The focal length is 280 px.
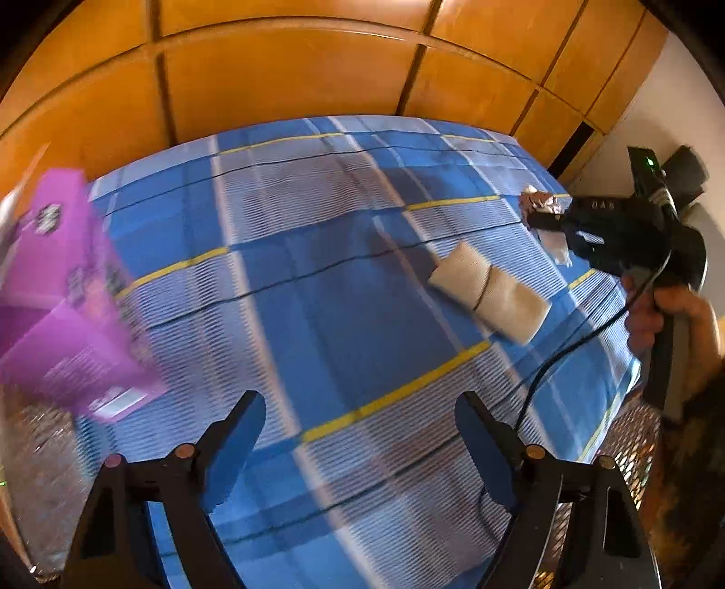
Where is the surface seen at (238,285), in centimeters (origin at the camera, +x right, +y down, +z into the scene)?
(-9.2, -2.3, 19.6)

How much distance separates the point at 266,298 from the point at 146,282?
0.108 meters

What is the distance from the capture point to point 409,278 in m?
0.232

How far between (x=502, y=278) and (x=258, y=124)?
1.224 ft

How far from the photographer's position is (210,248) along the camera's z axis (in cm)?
20.4

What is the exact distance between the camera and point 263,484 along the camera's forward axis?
0.140 meters

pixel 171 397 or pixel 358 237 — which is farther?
pixel 358 237

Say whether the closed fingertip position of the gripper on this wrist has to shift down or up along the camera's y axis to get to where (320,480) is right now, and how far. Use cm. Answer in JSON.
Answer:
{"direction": "down", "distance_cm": 6.5}

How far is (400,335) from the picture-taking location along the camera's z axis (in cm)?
20.6

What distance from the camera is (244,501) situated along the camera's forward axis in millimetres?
131

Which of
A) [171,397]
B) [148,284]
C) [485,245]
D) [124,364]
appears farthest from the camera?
[485,245]

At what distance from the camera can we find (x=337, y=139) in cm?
30.9

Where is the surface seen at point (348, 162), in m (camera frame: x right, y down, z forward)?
(-0.013, -0.178, 0.289)

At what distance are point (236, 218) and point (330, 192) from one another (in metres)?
0.096

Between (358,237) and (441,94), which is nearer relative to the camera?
(358,237)

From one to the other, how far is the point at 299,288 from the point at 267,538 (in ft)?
0.583

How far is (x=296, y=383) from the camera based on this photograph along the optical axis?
175 millimetres

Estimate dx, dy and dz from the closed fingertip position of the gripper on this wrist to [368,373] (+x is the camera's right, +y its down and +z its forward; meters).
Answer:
(0.006, 0.004, 0.057)

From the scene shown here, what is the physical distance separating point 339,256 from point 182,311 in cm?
13.3

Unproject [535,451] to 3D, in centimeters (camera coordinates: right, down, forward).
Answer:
(5.3, 4.1, 6.5)

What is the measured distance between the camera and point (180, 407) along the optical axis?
0.486 feet

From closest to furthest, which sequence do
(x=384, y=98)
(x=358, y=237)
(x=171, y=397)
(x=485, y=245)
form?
(x=171, y=397) < (x=358, y=237) < (x=485, y=245) < (x=384, y=98)

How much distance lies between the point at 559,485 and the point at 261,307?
197 millimetres

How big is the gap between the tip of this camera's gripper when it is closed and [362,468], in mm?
66

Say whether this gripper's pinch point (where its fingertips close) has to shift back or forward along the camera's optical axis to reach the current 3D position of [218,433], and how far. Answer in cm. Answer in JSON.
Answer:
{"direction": "back", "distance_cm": 5.4}

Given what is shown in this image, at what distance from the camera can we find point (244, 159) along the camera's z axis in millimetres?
261

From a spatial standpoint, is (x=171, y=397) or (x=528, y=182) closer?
(x=171, y=397)
